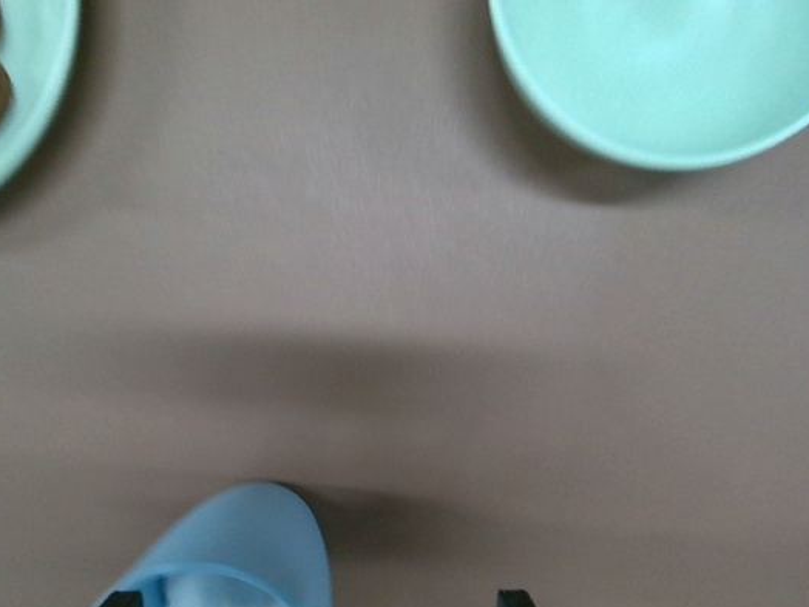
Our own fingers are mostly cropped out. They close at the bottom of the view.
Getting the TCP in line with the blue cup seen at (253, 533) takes 27 millimeters to the left and 3 millimeters up.
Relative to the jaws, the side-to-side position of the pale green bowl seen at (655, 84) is 128 millimeters to the right.
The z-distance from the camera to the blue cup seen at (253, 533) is 210 millimeters.
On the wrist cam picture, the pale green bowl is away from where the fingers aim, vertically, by 172 millimeters up.
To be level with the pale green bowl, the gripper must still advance 87 millimeters.
